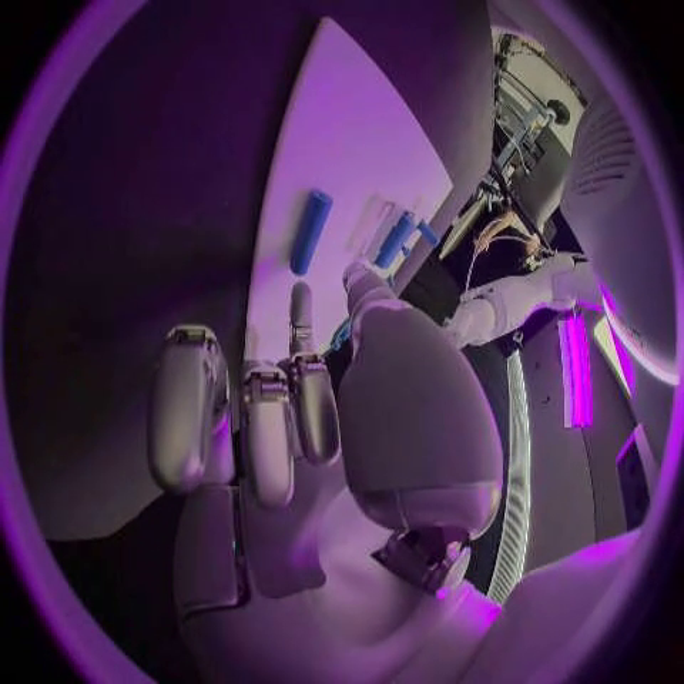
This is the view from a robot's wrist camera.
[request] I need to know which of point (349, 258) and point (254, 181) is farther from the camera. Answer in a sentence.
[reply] Measured from the camera, the farther of point (349, 258) and point (254, 181) is point (349, 258).
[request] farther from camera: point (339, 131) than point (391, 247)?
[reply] No.
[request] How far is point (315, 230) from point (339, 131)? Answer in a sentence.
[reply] The direct distance between point (315, 230) and point (339, 131) works out to 2.0 in.
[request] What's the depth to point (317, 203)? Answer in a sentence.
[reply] From the lens, point (317, 203) is about 4.1 in away.
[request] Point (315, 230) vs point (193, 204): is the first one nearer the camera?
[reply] No.
